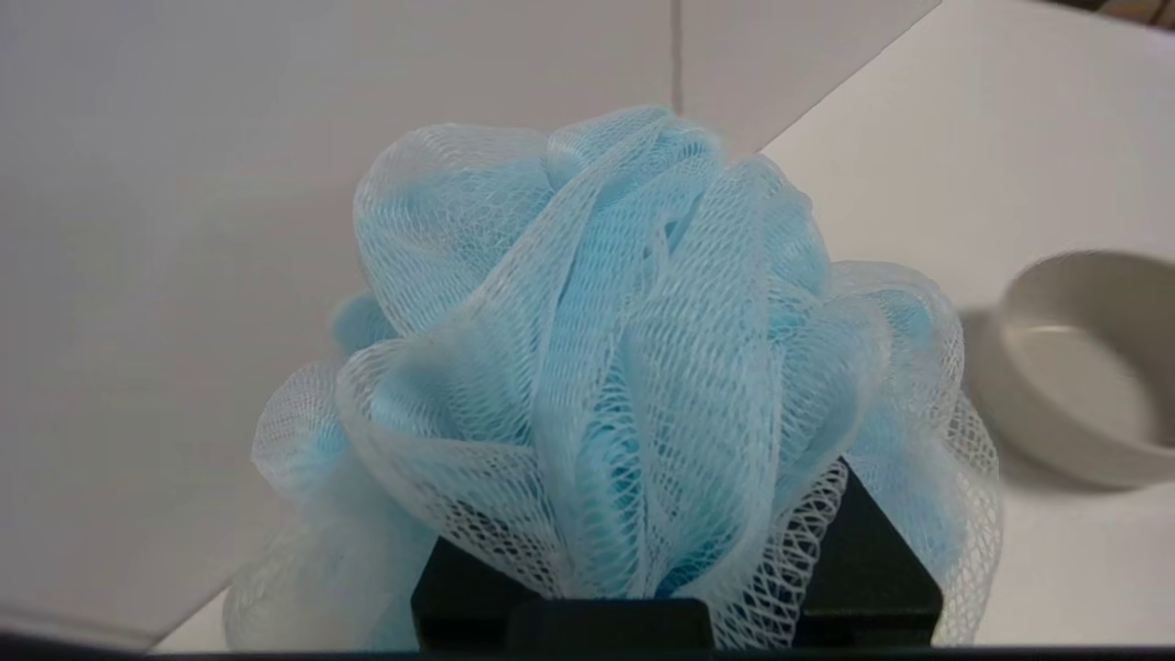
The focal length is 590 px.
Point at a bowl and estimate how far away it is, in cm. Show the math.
Location: (1084, 366)
Endpoints: (1071, 252), (1071, 476)
Size in the image = 476 - 252 = 224 px
Physical size ≈ 12.0 cm
Distance = focal length × physical size / size in the image = 590 × 12.0 / 224 = 31.6 cm
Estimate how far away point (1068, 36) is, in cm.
49.4
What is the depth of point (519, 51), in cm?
27.7
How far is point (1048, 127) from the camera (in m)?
0.43
